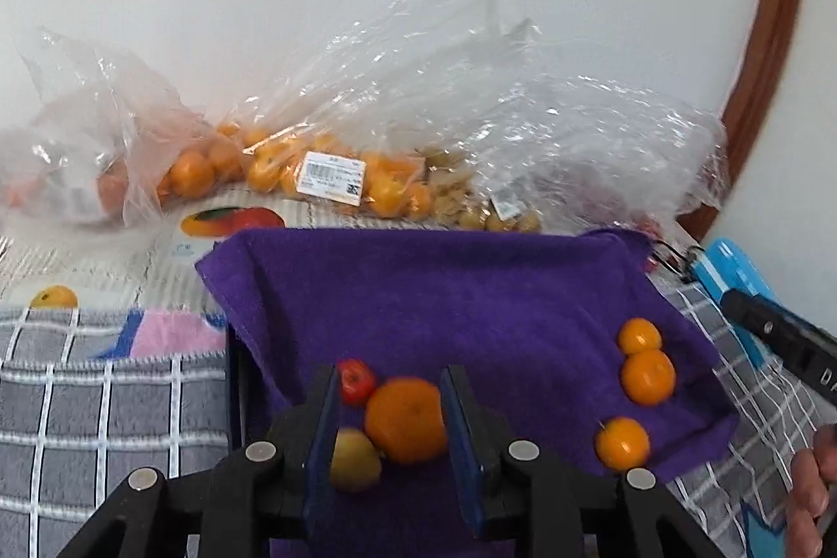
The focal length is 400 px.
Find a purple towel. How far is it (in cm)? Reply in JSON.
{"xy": [531, 312], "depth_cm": 28.2}
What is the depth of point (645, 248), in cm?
34.6
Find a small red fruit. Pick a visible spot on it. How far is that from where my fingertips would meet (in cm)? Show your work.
Where the fingertips would meet: at (390, 379), depth ≈ 13.1 cm
Small red fruit: at (356, 376), depth ≈ 19.1 cm
Ahead = object depth − fingertip depth = 19.1 − 13.1 = 6.0 cm
Right of the fingertips ≈ -1.7 cm
Down from the fingertips ≈ 1.5 cm
Straight-line distance = √(ahead² + right² + down²) = √(6.0² + (-1.7)² + 1.5²) = 6.4 cm
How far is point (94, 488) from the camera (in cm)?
12.8
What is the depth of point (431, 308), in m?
0.27
